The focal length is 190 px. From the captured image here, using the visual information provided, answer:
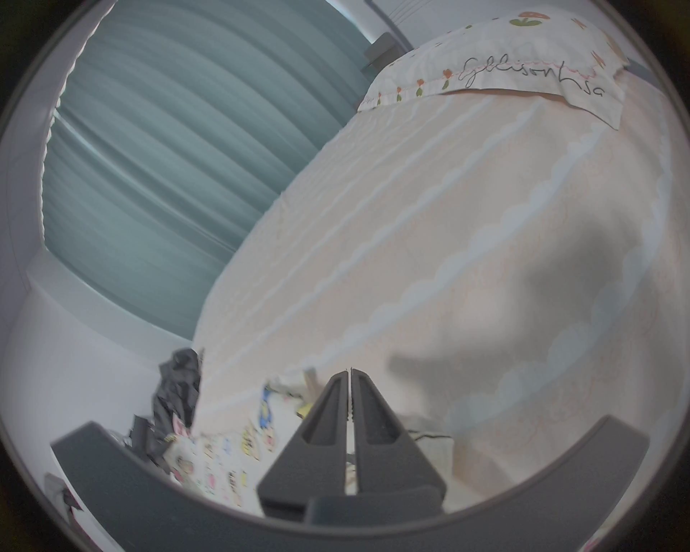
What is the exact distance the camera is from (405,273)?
5.30 inches

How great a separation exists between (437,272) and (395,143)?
25.6 cm

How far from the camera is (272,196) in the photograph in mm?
1136

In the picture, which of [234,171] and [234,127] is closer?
[234,127]

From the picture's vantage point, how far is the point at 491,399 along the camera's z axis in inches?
2.47

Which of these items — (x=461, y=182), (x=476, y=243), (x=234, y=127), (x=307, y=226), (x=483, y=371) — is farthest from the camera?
(x=234, y=127)

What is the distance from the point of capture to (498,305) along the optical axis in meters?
0.081

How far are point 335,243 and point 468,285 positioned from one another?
163 millimetres

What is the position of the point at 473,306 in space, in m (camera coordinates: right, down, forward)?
(0.072, 0.017, 0.090)

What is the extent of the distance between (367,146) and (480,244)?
0.346 m

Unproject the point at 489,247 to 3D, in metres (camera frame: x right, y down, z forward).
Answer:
(0.090, -0.018, 0.097)

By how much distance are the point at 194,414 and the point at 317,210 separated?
648 mm

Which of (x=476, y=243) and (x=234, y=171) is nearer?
(x=476, y=243)

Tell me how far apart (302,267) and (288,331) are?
9.4 centimetres

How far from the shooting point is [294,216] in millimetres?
438

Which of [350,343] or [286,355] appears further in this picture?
[286,355]

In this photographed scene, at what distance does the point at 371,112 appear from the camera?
1.620 ft

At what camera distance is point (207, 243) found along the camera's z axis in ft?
3.990

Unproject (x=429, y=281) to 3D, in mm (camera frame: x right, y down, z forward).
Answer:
(57, 4, 118)

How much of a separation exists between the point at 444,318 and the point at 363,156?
34.2 cm

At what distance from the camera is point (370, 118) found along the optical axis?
457 millimetres

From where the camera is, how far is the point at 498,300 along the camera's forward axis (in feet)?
0.268

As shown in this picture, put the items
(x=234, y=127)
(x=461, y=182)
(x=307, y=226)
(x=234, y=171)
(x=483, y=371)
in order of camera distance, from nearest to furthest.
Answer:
(x=483, y=371), (x=461, y=182), (x=307, y=226), (x=234, y=127), (x=234, y=171)
